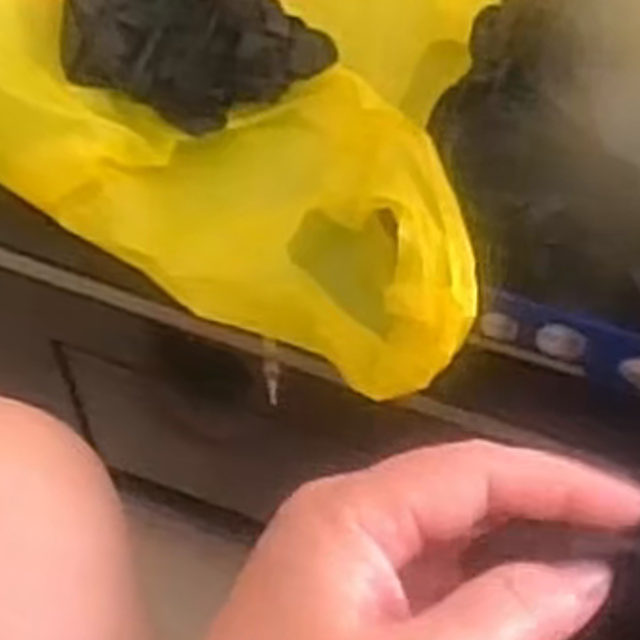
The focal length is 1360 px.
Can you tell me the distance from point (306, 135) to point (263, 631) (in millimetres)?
313

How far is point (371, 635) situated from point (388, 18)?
0.382 metres

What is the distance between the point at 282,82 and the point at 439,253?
0.145 metres

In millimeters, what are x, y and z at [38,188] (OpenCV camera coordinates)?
(-111, -51, 543)

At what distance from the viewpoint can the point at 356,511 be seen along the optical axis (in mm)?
303

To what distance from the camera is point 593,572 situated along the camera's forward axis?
1.002 feet

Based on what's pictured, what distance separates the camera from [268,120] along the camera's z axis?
22.51 inches

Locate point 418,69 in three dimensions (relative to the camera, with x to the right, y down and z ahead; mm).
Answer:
(42, -106, 588)

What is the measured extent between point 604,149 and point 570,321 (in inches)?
2.45

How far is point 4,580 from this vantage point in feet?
1.534

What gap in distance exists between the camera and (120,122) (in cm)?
57.4

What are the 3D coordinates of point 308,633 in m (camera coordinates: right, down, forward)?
(-0.002, 0.065, 0.278)

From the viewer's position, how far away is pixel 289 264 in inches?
20.35

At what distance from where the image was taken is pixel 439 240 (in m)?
0.464

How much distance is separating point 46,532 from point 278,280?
127 mm

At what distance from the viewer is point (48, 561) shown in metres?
0.475

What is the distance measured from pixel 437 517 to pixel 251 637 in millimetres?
52

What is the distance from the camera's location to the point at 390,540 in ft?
0.993
